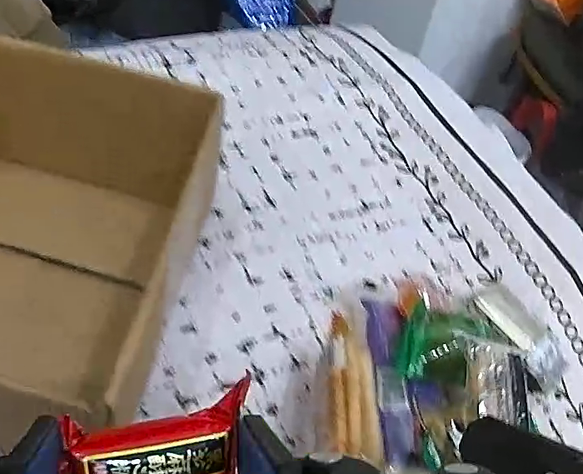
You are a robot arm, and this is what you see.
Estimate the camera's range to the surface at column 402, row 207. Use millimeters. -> 434 mm
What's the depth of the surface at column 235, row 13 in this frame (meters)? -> 1.191 m
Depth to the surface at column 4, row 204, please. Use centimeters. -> 34.3 cm
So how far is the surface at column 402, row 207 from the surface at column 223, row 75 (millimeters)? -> 175 mm
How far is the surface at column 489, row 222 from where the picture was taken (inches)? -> 17.1 in
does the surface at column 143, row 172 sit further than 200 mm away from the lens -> yes
